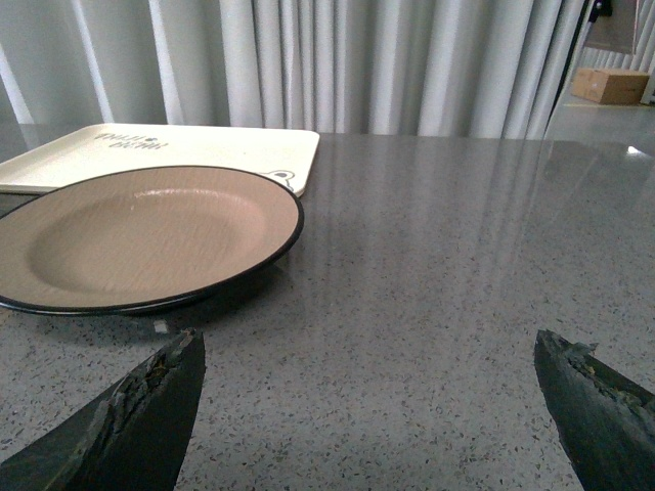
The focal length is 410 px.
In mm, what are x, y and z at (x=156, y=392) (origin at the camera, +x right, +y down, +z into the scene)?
(-32, 27, 76)

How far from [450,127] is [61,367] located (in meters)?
0.68

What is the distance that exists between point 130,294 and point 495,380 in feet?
0.73

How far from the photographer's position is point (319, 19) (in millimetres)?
623

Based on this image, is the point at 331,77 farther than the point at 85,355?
Yes

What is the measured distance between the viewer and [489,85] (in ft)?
2.25

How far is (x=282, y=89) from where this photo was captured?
2.253ft

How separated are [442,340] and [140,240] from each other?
0.24 m

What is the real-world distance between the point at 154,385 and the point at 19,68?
84.7cm

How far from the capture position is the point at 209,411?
217mm

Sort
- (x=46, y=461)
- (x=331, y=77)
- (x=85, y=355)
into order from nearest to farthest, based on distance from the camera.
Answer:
(x=46, y=461)
(x=85, y=355)
(x=331, y=77)

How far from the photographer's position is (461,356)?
25.5cm

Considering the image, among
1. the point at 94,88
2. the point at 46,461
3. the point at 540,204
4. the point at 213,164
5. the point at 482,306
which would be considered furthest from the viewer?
the point at 94,88

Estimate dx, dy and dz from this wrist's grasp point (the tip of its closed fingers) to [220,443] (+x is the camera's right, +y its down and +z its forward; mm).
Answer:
(-61, 73, 101)

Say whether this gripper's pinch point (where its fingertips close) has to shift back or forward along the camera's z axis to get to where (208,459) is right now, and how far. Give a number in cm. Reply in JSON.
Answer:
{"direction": "forward", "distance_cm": 9.3}

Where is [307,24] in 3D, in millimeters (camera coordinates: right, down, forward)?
(-32, -352, 628)

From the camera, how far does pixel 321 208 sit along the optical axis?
0.44m

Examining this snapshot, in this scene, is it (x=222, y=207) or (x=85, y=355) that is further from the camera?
(x=222, y=207)

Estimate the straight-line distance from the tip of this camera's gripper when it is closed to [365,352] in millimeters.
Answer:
163

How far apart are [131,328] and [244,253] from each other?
91 mm

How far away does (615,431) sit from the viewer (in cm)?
7.5

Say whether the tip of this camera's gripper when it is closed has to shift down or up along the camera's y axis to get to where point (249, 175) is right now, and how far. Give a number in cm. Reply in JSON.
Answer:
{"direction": "up", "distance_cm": 9.3}

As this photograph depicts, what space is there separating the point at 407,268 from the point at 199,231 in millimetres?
179

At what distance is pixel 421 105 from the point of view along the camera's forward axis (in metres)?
0.71

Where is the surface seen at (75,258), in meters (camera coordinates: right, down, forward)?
(-0.186, 0.006, 0.298)

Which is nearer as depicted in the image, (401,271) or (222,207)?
(401,271)

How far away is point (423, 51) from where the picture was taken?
2.202 feet
